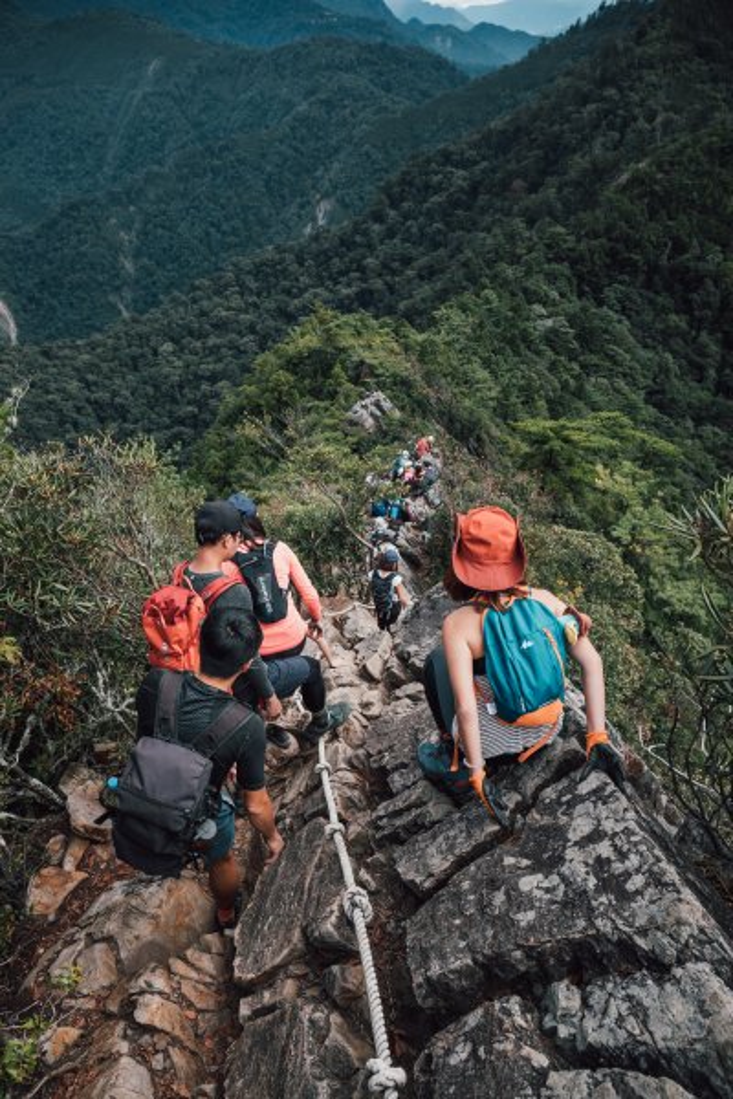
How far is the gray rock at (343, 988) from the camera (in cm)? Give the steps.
Edge pixels: (343, 962), (343, 1009)
Actual size: about 20.1 cm
Apparent size = 1009 - 962 = 47 px
Focal length: about 680 px
Depth = focal length * actual size / apparent size = 680 * 20.1 / 47 = 290.8 cm
